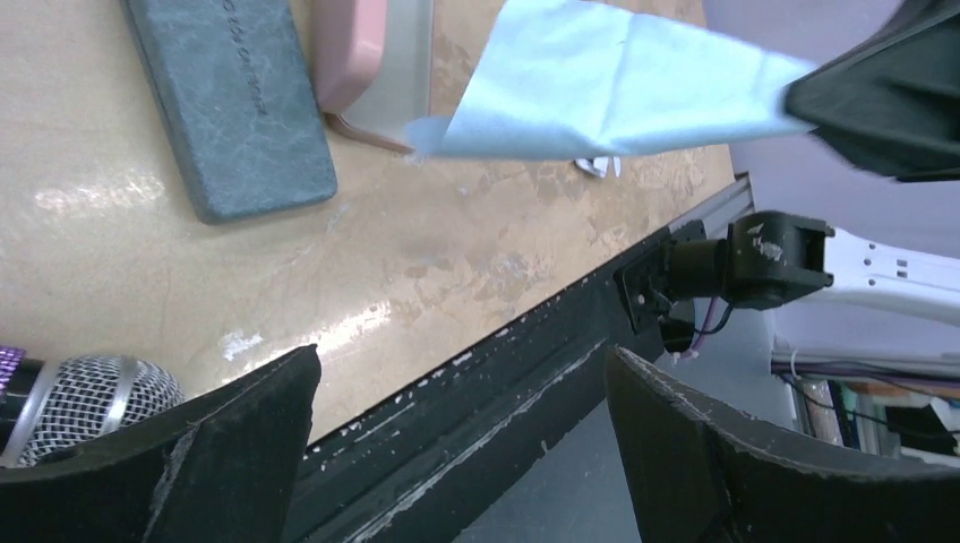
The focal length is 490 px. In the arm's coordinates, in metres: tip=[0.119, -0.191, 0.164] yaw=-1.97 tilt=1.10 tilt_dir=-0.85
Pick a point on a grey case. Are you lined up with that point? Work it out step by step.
Grey case: pixel (221, 55)
Going straight down, the gripper lands at: (278, 337)
Error right in the picture ≈ -0.045 m
Error up in the picture ≈ 0.130 m
Picture right, in the arm's axes = (cos(yaw), sin(yaw)) = (cos(-1.97), sin(-1.97)) = (-0.389, -0.921)
Picture up, in the arm's axes = (-sin(yaw), cos(yaw)) = (0.921, -0.389)
Move = error right · picture right + error up · picture up = -0.045 · (-0.389, -0.921) + 0.130 · (0.921, -0.389) = (0.137, -0.009) m
Goal = tip + move = (0.119, -0.191) + (0.137, -0.009) = (0.256, -0.200) m
Length of the move = √(0.137² + (-0.009)²) = 0.137 m
Lined up (within 0.02 m)? 0.137 ≥ 0.02, so no
